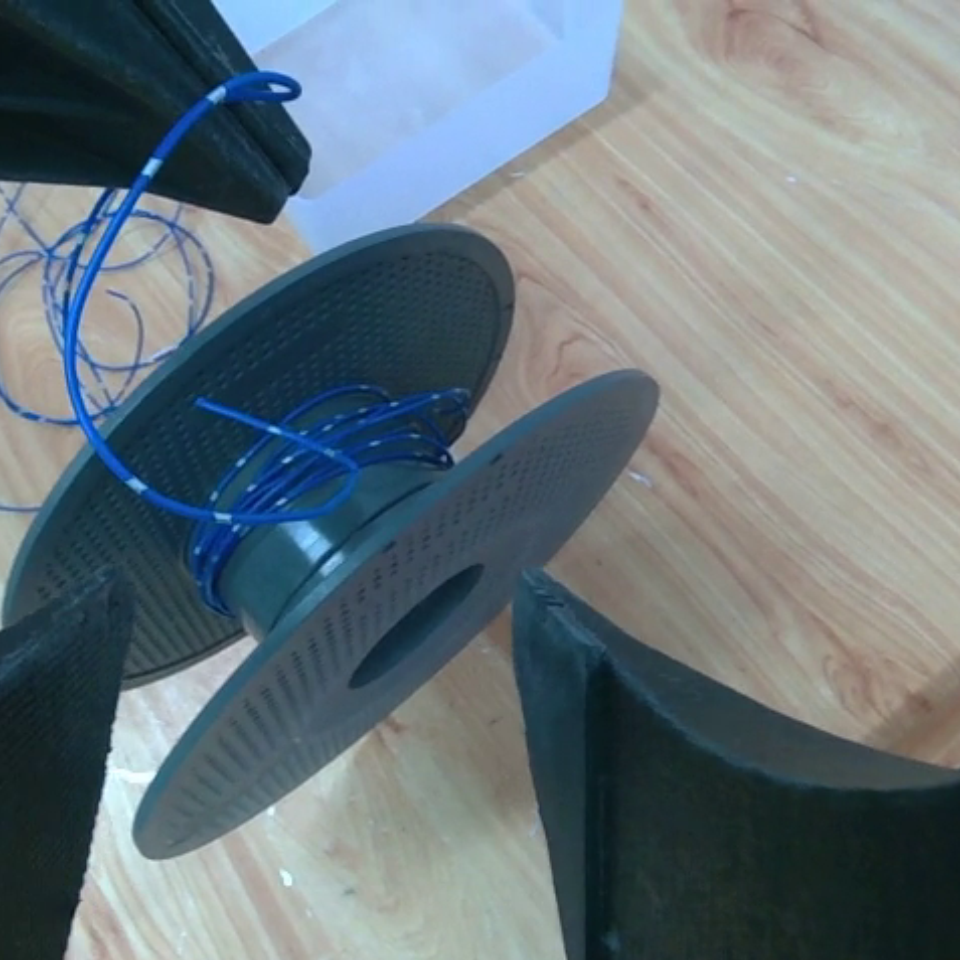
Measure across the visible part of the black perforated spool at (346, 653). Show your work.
True span ≈ 16.9 cm
Edges: (146, 854), (630, 370)
Span in pixels = sqrt((630 - 146)^2 + (854 - 370)^2) = 684 px
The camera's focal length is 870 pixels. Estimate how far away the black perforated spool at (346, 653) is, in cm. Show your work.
Distance = focal length * true span / span in pixels = 870 * 16.9 / 684 = 21.5 cm
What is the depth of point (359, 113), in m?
0.452
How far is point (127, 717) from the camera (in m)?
0.374
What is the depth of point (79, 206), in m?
0.467
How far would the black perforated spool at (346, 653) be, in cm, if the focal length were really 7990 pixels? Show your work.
Distance = focal length * true span / span in pixels = 7990 * 16.9 / 684 = 197.4 cm
